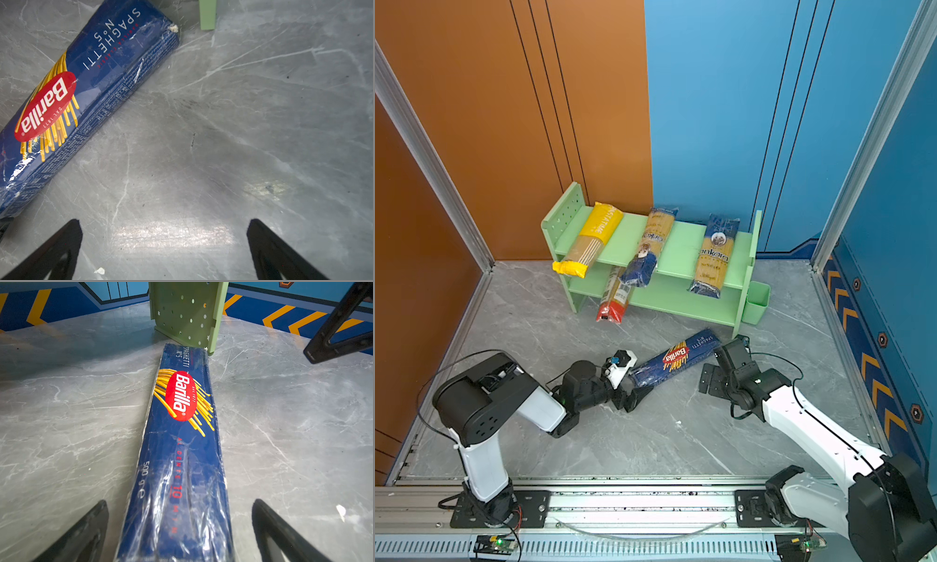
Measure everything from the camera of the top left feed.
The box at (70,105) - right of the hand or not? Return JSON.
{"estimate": false}
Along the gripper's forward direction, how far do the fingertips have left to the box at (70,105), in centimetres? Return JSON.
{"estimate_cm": 9.0}
